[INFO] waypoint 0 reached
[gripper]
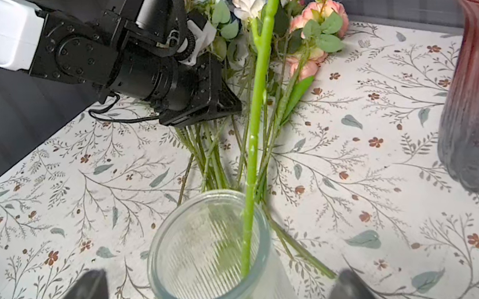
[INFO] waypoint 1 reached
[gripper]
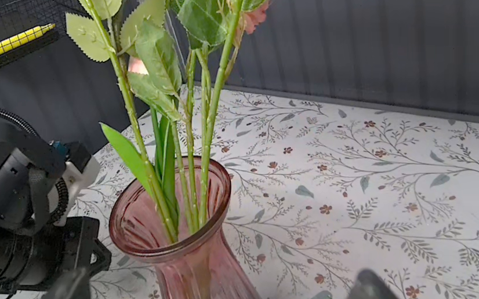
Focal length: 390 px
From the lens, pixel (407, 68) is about sixty-eight centimetres away.
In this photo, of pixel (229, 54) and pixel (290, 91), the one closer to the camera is pixel (229, 54).
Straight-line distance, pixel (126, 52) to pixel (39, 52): fifty-five centimetres.
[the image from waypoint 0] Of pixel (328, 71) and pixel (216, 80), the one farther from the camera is pixel (328, 71).
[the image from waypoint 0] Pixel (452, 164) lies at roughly forty-one centimetres from the camera.
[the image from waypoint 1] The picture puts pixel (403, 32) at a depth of sixty-four centimetres.
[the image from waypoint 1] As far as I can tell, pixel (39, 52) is seventy-five centimetres from the camera.
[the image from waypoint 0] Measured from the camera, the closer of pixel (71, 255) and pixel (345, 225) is pixel (345, 225).
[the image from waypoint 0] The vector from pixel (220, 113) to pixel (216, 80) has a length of four centimetres.
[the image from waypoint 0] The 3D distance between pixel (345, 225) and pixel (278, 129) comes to fifteen centimetres.
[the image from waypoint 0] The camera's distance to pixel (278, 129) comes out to fifty-two centimetres.
